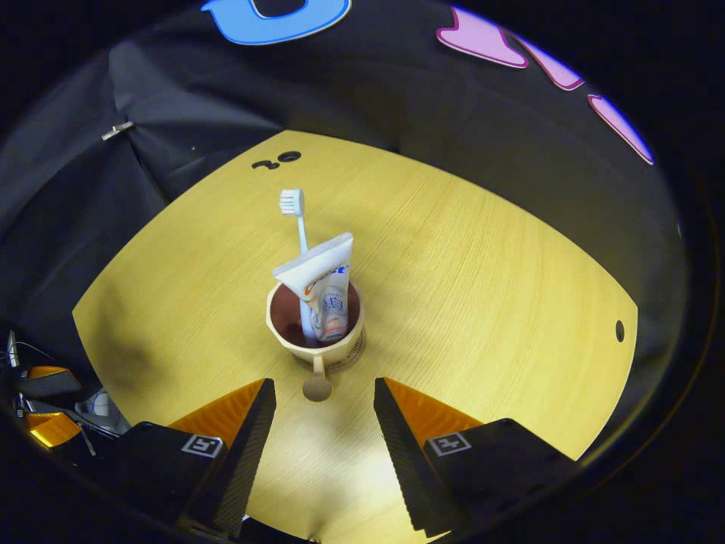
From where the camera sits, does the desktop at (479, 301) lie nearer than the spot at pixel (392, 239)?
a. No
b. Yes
b. Yes
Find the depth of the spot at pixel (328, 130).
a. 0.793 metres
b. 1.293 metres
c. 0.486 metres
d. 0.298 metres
c. 0.486 metres
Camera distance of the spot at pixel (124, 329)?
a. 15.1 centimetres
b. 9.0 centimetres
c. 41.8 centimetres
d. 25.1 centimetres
d. 25.1 centimetres
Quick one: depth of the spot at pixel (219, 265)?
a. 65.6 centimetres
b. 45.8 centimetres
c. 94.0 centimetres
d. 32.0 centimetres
d. 32.0 centimetres
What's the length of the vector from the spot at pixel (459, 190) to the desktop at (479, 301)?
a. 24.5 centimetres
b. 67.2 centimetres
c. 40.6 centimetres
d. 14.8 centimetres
a. 24.5 centimetres
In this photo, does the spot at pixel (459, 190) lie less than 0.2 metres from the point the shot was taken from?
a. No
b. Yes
a. No
